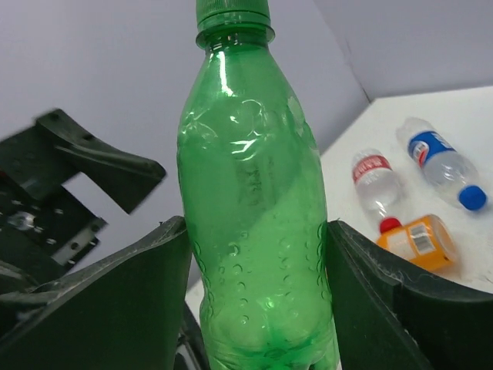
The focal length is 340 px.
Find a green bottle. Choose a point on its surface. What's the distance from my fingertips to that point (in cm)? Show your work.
Where the fingertips would meet: pixel (258, 225), depth ≈ 14.9 cm
Green bottle: pixel (248, 156), depth ≈ 11.4 cm
Forward = object depth - fingertip depth = 11.4 - 14.9 = -3.5 cm
Right of the fingertips ≈ -0.3 cm
Down from the fingertips ≈ -2.8 cm
Distance = √(forward² + right² + down²) = √((-3.5)² + (-0.3)² + (-2.8)²) = 4.5 cm
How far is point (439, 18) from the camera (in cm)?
63.2
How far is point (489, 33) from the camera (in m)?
0.587
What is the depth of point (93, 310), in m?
0.063
